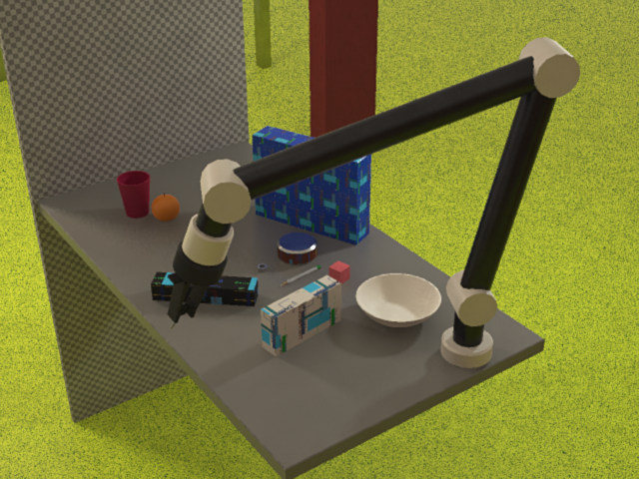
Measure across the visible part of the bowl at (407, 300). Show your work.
Actual size ≈ 16.1 cm
Endpoints: (356, 300), (440, 300)
Size in the image = 440 - 356 = 84 px
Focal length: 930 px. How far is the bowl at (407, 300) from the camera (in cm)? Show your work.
Depth = focal length · actual size / size in the image = 930 · 16.1 / 84 = 178.3 cm
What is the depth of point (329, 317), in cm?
176.0
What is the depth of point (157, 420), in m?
2.57
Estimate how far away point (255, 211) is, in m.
2.16
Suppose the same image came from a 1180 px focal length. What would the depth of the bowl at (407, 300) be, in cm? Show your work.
Depth = focal length · actual size / size in the image = 1180 · 16.1 / 84 = 226.2 cm
